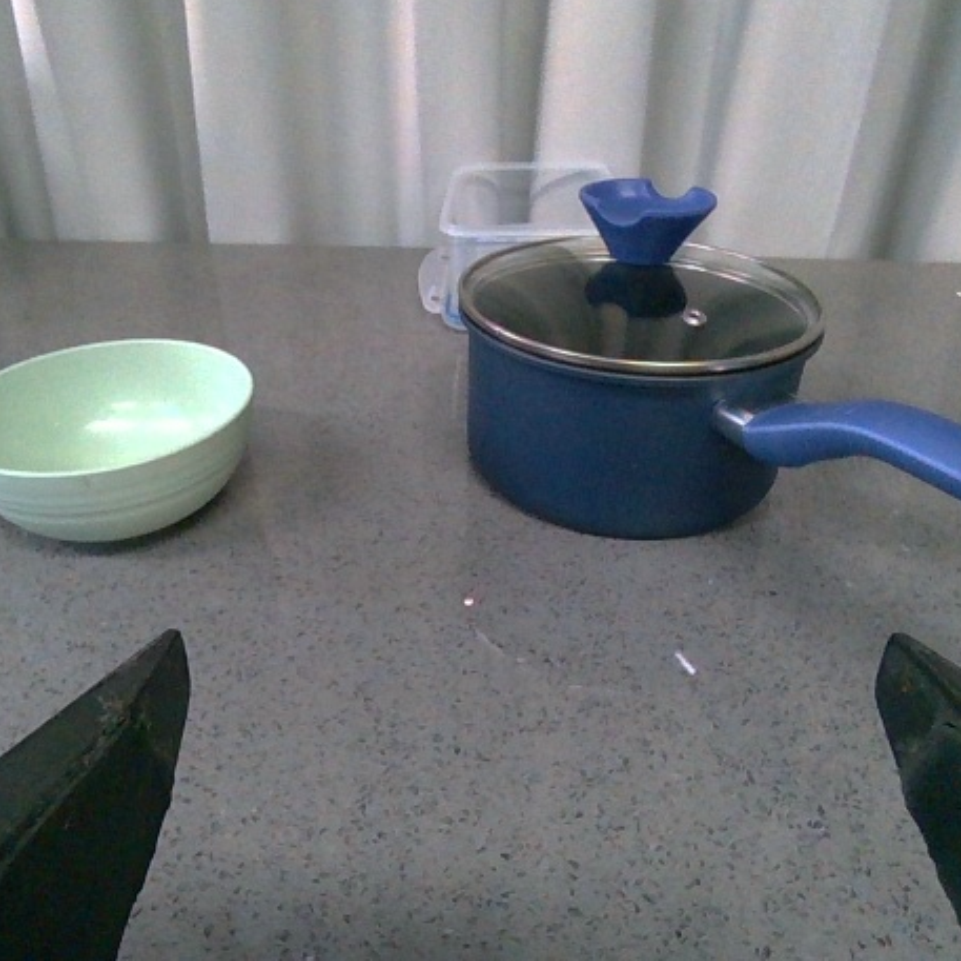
Is the blue handle at (642, 223) positioned to the left or right of the gripper in this frame? Right for the blue handle at (642, 223).
After going 600 millimetres forward, am I still short of the blue handle at (642, 223)? (yes/no) No.
